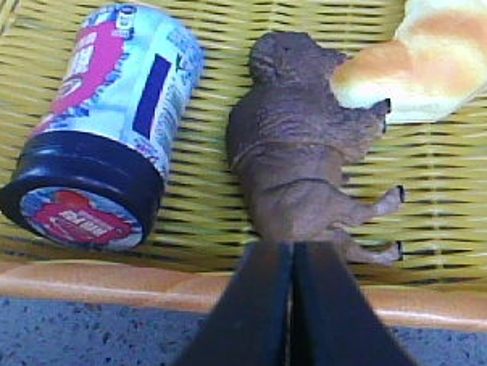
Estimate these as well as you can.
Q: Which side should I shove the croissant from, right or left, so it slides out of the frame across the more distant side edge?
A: right
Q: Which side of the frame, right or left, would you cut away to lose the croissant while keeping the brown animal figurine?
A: right
